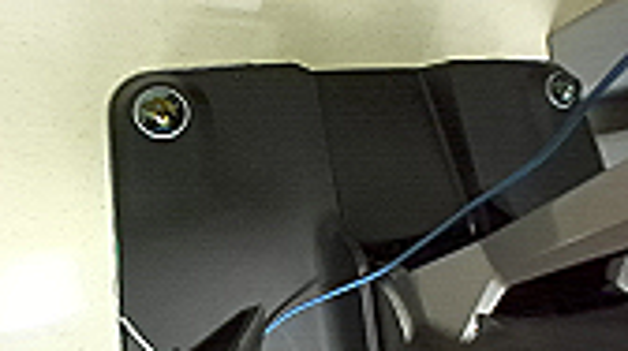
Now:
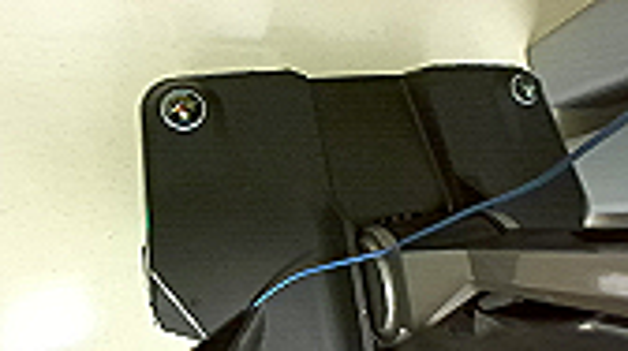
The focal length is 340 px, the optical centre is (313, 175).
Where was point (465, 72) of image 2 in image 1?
[493, 69]
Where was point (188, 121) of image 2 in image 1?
[167, 127]
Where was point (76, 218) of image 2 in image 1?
[44, 222]
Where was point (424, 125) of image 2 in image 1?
[445, 129]
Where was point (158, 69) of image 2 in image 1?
[138, 49]
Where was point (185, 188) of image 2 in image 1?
[163, 210]
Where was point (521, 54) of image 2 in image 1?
[542, 40]
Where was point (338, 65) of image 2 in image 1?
[342, 48]
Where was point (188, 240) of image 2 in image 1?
[167, 275]
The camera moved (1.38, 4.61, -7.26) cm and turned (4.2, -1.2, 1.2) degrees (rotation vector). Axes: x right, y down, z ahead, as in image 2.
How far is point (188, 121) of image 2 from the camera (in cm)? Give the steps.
Same point in image 1: (167, 127)
Lens distortion: small
Without the rotation = (167, 127) rotated by (-4.2, 1.2, -1.2) degrees = (176, 155)
Disparity in y = 155 - 121 = 34 px
Pixels from centre = 155 - 175 = -20 px
Depth = (focal length * move down - pixels from centre * move ahead) / disparity = (340 * 4.61 - (-20) * (-7.26)) / 34 = (1567.4 - 145.2) / 34 = 1422.2 / 34 = 41.8 cm
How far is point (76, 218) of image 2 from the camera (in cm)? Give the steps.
Same point in image 1: (44, 222)
Lens distortion: small
Without the rotation = (44, 222) rotated by (-4.2, 1.2, -1.2) degrees = (53, 252)
Disparity in y = 252 - 218 = 34 px
Pixels from centre = 252 - 175 = 77 px
Depth = (focal length * move down - pixels from centre * move ahead) / disparity = (340 * 4.61 - 77 * (-7.26)) / 34 = (1567.4 - (-559.02)) / 34 = 2126.42 / 34 = 62.5 cm
